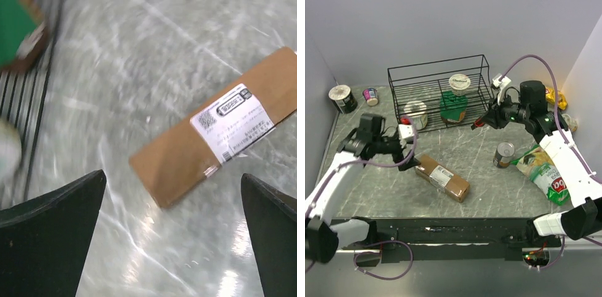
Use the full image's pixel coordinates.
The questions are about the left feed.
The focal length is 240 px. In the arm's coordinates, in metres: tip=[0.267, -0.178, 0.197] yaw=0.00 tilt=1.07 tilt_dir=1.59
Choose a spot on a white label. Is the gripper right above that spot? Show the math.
White label: pixel (232, 120)
Where the gripper would land: (180, 186)
Gap right in the image: about 0.057 m
Gap up in the image: about 0.072 m
Image right, in the arm's axes = (cos(yaw), sin(yaw)) = (cos(0.00), sin(0.00)) = (1.000, 0.000)
Image up, in the arm's axes = (-sin(yaw), cos(yaw)) = (0.000, 1.000)
Move = gap right * image right + gap up * image up = 0.057 * (1.000, 0.000) + 0.072 * (0.000, 1.000) = (0.057, 0.072) m
New position = tip + move = (0.267, -0.178) + (0.057, 0.072) = (0.324, -0.106) m
Distance to move = sqrt(0.057^2 + 0.072^2) = 0.092 m
Lined up (within 0.02 m)? 0.092 >= 0.02, so no
